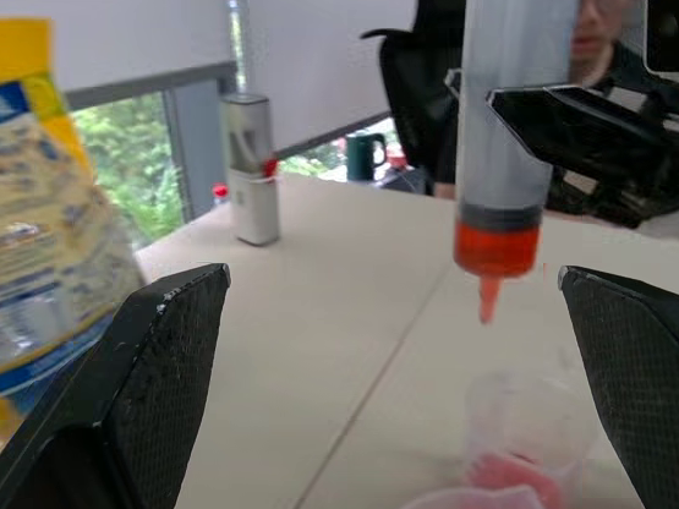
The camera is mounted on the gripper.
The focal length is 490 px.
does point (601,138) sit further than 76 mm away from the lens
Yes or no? yes
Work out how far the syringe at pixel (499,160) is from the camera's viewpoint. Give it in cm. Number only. 19
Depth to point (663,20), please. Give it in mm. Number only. 196
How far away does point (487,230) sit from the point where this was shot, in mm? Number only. 203
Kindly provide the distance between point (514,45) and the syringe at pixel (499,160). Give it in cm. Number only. 4
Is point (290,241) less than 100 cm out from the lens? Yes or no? yes
